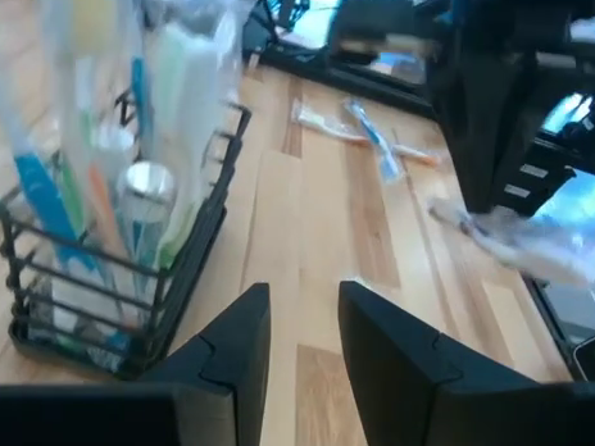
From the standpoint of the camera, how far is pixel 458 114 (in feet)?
0.747

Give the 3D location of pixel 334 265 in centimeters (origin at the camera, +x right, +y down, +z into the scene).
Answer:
(2.9, 3.5, 34.5)

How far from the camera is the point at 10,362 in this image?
0.677 ft

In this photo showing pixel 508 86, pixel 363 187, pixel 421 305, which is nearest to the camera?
pixel 508 86

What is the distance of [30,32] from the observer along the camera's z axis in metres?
0.451

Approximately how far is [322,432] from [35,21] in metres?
0.542

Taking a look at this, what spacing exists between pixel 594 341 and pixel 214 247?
30.4 cm

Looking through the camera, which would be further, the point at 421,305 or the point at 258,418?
the point at 421,305

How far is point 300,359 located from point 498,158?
16.6 cm

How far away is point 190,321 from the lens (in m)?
0.261

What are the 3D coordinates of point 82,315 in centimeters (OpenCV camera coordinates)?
(-9.7, 4.2, 18.0)

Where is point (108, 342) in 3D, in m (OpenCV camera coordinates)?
(-0.094, 0.059, 0.199)

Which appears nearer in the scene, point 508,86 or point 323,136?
point 508,86

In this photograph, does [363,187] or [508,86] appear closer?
[508,86]

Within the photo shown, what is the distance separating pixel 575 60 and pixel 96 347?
270mm

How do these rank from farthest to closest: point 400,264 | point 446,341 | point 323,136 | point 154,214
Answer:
point 323,136, point 400,264, point 154,214, point 446,341

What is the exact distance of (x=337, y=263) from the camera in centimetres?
34.8

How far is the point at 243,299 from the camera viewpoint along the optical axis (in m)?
0.092

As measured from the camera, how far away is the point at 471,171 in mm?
222

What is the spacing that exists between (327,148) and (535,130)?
0.284 metres

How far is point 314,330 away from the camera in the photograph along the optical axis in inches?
11.42

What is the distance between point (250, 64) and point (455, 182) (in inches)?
12.41

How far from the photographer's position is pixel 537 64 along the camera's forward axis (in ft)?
0.671
